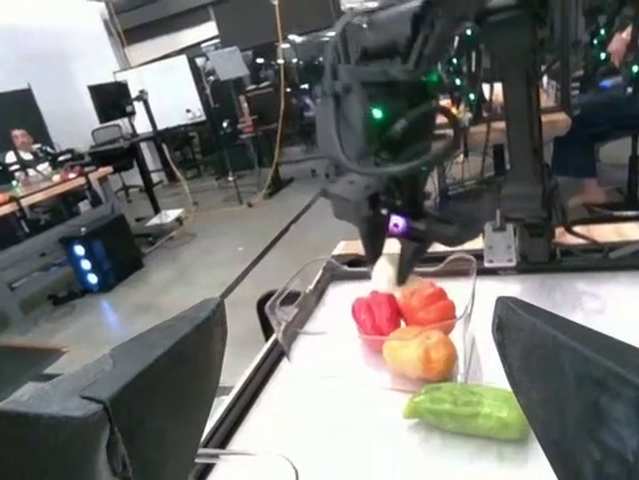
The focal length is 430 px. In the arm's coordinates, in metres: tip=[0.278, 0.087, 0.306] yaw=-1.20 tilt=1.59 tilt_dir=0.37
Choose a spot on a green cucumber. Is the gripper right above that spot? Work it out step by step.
Green cucumber: at (477, 411)
Where the gripper would land: below the image
Offset right in the image ≈ 0.094 m
Offset up in the image ≈ 0.253 m
Image right, in the arm's axes = (cos(yaw), sin(yaw)) = (cos(-1.20), sin(-1.20)) = (0.362, -0.932)
Image up, in the arm's axes = (-sin(yaw), cos(yaw)) = (0.932, 0.362)
Move = offset right × image right + offset up × image up = 0.094 × (0.362, -0.932) + 0.253 × (0.932, 0.362) = (0.270, 0.004) m
Target = tip + move = (0.278, 0.087) + (0.270, 0.004) = (0.548, 0.091) m
Length of the move = √(0.270² + 0.004²) = 0.270 m
Lined up (within 0.02 m)? 0.270 ≥ 0.02, so no
